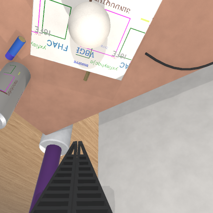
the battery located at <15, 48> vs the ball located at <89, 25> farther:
battery
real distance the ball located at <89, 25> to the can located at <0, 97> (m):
0.184
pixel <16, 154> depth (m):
1.975
